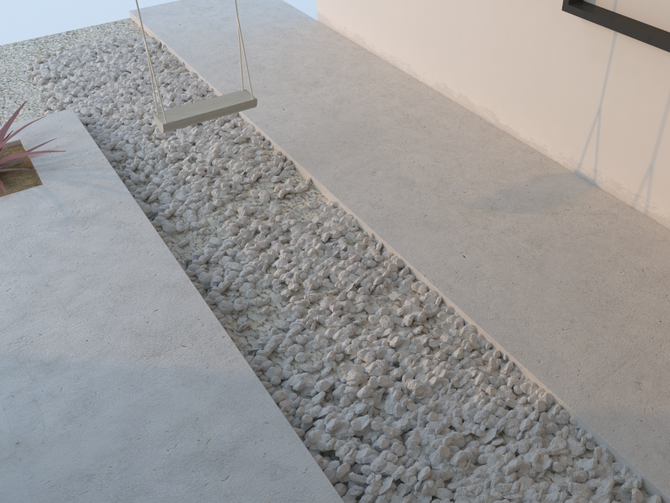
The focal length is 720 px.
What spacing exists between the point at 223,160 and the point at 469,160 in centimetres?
127

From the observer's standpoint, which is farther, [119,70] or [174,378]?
[119,70]

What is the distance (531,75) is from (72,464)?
2706 mm

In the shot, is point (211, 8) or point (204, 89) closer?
point (204, 89)

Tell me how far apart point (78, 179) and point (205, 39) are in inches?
78.3

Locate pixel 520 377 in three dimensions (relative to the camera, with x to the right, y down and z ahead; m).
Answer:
(0.66, 0.45, 2.49)

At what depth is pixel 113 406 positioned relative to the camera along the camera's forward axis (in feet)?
7.67

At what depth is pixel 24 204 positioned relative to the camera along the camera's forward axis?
133 inches

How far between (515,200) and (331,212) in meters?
0.86

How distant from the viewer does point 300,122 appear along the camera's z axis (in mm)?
4050

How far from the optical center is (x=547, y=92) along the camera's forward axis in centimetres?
349

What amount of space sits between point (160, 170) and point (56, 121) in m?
0.79

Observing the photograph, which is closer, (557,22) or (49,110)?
(557,22)

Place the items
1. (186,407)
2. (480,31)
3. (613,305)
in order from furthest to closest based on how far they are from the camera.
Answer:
(480,31), (613,305), (186,407)

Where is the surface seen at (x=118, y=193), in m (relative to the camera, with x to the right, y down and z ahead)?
(-1.02, -0.27, 3.41)

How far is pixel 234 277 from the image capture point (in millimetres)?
2975

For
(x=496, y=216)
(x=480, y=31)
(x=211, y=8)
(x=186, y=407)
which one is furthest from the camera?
(x=211, y=8)

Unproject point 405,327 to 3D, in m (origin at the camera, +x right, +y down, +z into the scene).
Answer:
(0.27, 0.29, 2.74)

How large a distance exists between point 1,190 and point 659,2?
302cm

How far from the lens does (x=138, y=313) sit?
271 cm

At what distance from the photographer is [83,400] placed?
2.37 m

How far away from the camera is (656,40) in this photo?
274cm

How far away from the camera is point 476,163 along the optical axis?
3.61 metres
